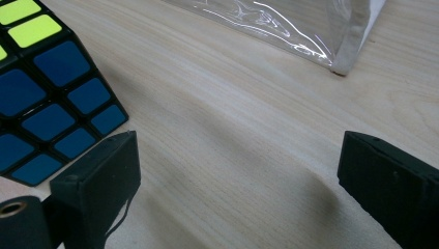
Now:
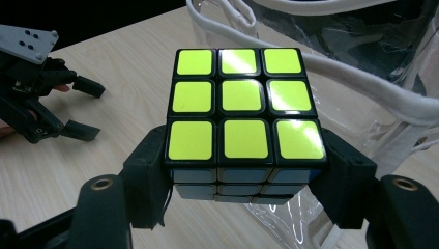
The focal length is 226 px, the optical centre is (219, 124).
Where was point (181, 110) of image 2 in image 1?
moved
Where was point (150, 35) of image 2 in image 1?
out of view
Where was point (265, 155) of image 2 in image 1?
moved
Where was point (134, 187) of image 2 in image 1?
on the gripper
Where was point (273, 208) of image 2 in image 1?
[268, 19]
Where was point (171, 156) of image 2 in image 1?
moved
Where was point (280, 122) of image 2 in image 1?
moved
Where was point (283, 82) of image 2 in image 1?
out of view
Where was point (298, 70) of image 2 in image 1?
out of view
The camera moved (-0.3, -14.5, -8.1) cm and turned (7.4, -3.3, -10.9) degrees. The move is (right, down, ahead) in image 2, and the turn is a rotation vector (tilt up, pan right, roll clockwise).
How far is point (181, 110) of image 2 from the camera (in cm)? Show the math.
In image 1: it moved, so can't triangulate
Depth by eye ≈ 8.4 cm
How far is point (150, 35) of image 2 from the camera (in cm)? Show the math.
In image 1: out of view, so can't triangulate
Depth by eye ≈ 48.4 cm
